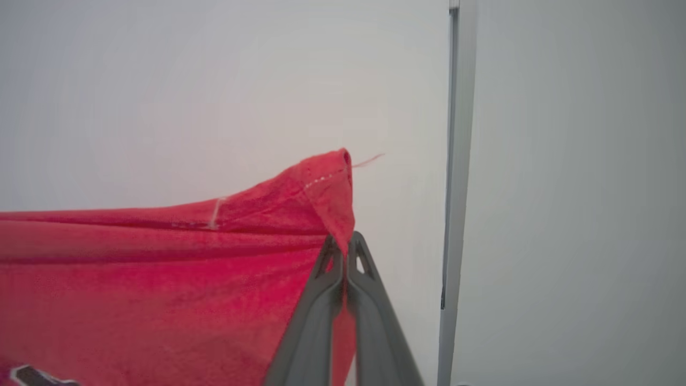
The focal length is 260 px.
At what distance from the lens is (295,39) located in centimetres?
36.6
